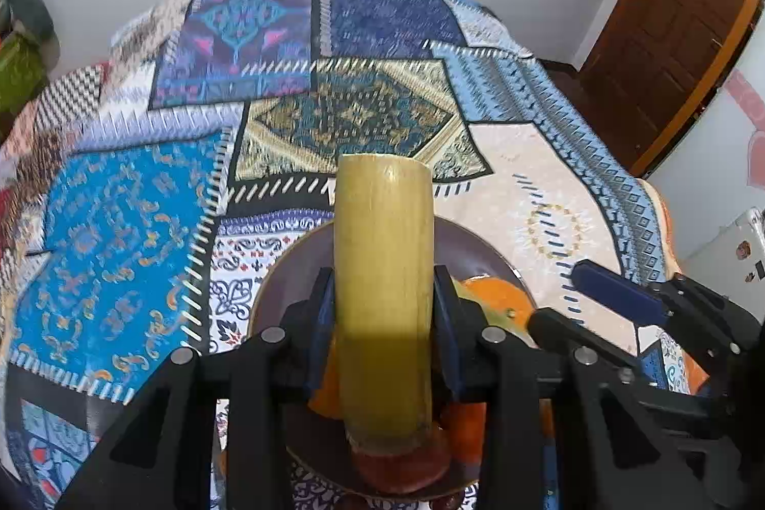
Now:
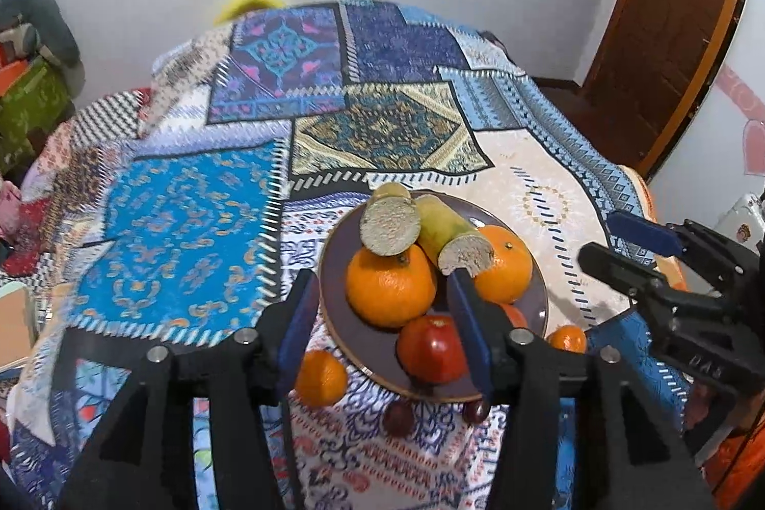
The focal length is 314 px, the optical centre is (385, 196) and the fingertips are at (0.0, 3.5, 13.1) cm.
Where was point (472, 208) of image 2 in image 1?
[463, 236]
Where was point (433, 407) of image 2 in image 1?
[393, 502]
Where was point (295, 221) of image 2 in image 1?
[228, 252]
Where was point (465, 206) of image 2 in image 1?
[454, 232]
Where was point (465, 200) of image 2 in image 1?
[454, 222]
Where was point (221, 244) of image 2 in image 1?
[142, 279]
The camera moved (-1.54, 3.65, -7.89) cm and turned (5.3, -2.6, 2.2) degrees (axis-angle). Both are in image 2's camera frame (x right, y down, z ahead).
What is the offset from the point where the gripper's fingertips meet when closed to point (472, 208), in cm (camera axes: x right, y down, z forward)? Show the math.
In image 1: (463, 236)
Lens distortion: small
Without the rotation = (463, 236) rotated by (-5.3, 2.6, -2.2) degrees = (482, 263)
Parallax in y = 263 - 208 = 55 px
Pixels from centre = 263 - 196 = 67 px
Depth = (focal length · move down - pixels from centre · move ahead) / parallax = (314 · 3.65 - 67 · (-7.89)) / 55 = (1146.1 - (-528.63)) / 55 = 1674.73 / 55 = 30.4 cm
Right of the camera ≈ 8.6 cm
Down from the camera ≈ 1.2 cm
Offset = (right, down, depth) - fingertips = (8.6, 1.2, 30.4) - (0.0, 3.5, 13.1) = (8.6, -2.3, 17.3) cm
Between the fingers? no
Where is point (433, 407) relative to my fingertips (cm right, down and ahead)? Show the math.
In image 1: (393, 502)
Lens distortion: too large to triangulate
Estimated depth ≈ 17.8 cm
Right of the camera ≈ 3.2 cm
Down from the camera ≈ 14.5 cm
Offset = (right, down, depth) - fingertips = (3.2, 14.5, 17.8) - (0.0, 3.5, 13.1) = (3.2, 11.0, 4.7) cm
Between the fingers? no
